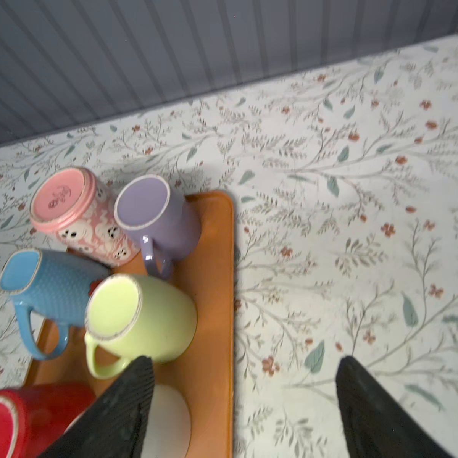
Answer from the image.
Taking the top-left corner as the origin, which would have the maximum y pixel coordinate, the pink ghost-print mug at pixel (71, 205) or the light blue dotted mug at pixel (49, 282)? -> the light blue dotted mug
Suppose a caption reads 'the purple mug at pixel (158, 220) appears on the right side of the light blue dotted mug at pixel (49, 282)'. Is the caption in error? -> no
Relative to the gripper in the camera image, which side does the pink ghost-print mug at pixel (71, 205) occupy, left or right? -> left
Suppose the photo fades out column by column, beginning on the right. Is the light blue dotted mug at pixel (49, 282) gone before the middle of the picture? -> no
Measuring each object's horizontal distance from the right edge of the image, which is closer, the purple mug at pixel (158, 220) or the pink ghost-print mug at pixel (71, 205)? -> the purple mug
